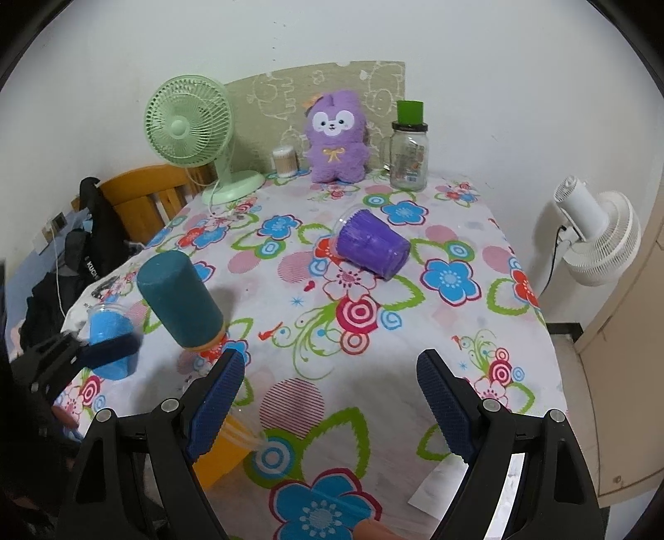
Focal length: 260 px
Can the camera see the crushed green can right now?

Nope.

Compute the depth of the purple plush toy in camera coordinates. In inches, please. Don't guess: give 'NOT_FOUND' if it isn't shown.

18.5 inches.

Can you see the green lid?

Yep.

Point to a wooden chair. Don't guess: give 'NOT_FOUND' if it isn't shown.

(145, 199)

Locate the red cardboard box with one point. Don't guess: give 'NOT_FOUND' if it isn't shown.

NOT_FOUND

